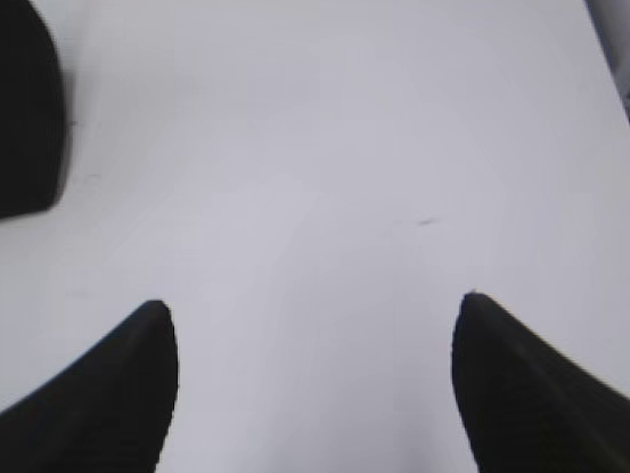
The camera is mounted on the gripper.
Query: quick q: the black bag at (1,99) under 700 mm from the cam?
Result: yes
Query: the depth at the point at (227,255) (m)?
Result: 0.391 m
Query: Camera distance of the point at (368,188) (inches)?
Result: 16.5 in
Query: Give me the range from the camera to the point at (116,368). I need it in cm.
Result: 8.9 cm
